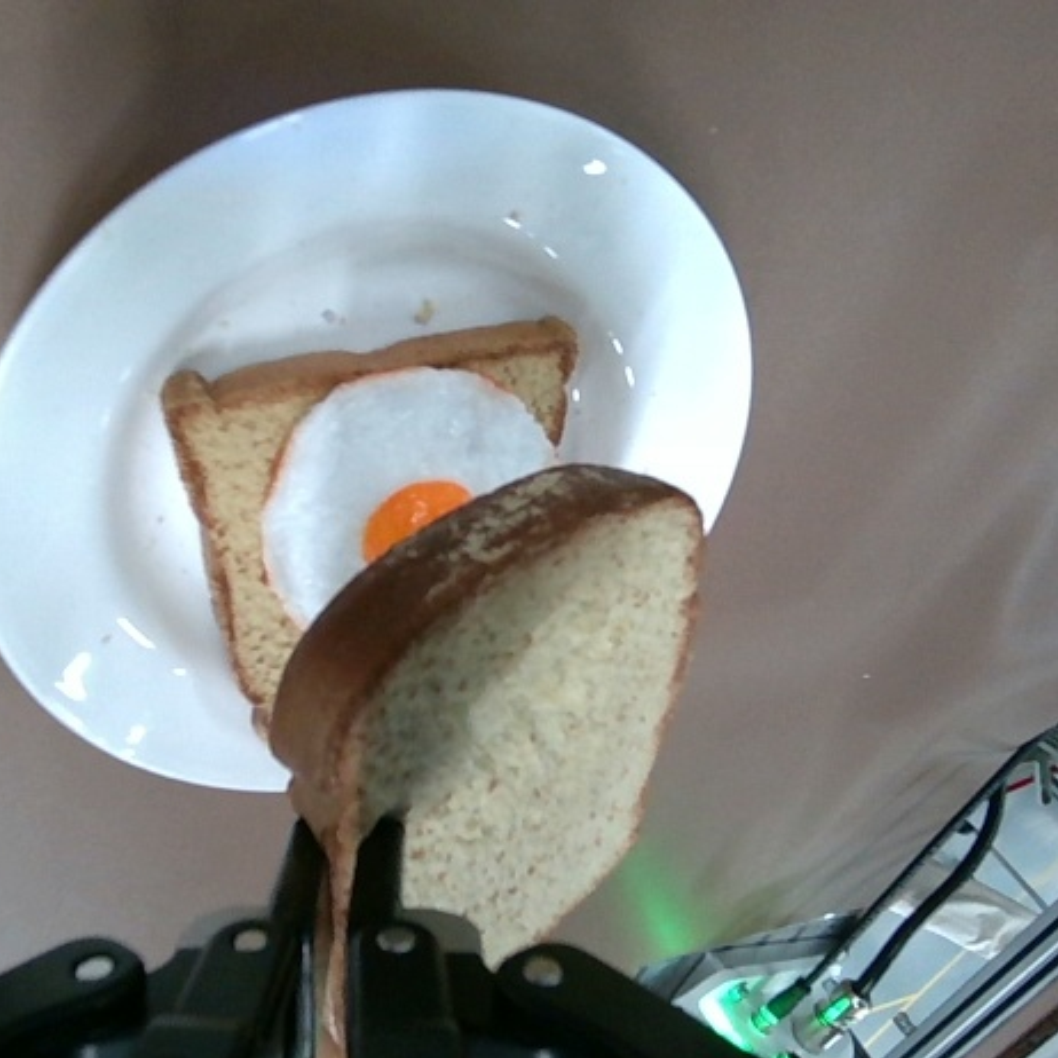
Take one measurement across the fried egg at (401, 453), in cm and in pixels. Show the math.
Physical size ≈ 7.5 cm
Endpoints: (265, 543), (500, 388)
Apparent size = √((500 − 265)² + (543 − 388)²) = 282 px
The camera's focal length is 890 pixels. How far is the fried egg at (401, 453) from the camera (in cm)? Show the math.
Distance from the camera = focal length × physical size / apparent size = 890 × 7.5 / 282 = 23.7 cm
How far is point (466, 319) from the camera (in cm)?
24.1
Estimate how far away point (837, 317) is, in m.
0.298
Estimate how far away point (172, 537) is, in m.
0.251
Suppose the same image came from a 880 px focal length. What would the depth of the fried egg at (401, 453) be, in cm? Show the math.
Distance from the camera = focal length × physical size / apparent size = 880 × 7.5 / 282 = 23.4 cm
